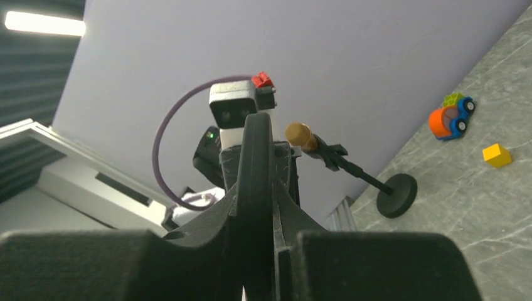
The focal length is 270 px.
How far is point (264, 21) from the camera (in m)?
0.658
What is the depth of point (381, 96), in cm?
70.3
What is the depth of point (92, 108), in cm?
77.7
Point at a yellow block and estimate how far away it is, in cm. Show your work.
Pixel: (497, 157)
Endpoints: (492, 145), (501, 165)
Span in pixels = √((501 − 492)² + (165 − 145)²) = 22 px
Physical span ≈ 3.4 cm
Depth = focal length × physical span ÷ span in pixels = 270 × 3.4 ÷ 22 = 41.7 cm
